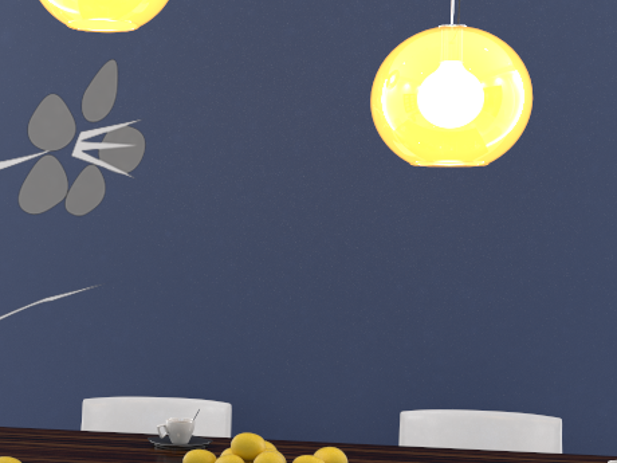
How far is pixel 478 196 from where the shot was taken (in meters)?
4.26

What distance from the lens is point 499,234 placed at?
425 cm

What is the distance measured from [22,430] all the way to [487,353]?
1700 mm

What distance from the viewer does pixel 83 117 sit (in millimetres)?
4405

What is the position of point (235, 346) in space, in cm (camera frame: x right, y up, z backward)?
(-27, -42, -434)

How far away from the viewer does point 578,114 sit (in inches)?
166

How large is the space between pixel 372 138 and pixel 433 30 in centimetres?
161

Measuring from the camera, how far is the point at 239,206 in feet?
14.3

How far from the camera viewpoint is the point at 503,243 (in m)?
4.25

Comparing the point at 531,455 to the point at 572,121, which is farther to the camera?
the point at 572,121

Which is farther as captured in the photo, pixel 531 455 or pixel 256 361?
pixel 256 361

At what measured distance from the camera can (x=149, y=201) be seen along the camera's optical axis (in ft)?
14.4

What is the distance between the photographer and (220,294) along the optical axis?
4349 millimetres

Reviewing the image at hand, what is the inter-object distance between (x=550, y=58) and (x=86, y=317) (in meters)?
1.90

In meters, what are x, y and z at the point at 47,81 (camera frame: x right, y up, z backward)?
(-0.98, 0.56, -4.42)

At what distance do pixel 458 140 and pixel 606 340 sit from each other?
183cm

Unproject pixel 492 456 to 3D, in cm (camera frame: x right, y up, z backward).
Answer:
(49, -60, -319)

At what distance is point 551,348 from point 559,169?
619 mm

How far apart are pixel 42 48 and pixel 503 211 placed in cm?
179

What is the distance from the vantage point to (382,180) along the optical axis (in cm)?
429

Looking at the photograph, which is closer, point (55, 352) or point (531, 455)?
point (531, 455)
